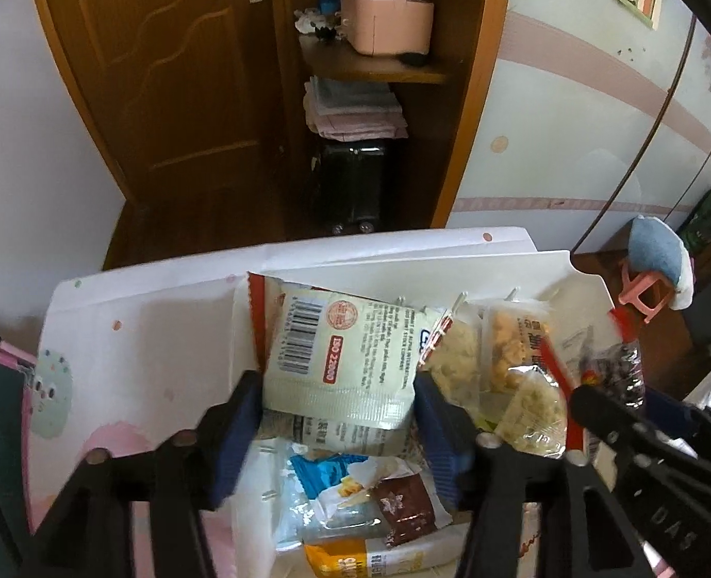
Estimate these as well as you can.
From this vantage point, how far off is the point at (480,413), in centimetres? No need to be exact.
22 centimetres
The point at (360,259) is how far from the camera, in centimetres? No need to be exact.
34 centimetres
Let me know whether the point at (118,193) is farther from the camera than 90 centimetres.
Yes
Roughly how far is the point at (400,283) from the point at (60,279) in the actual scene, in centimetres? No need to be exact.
118 centimetres
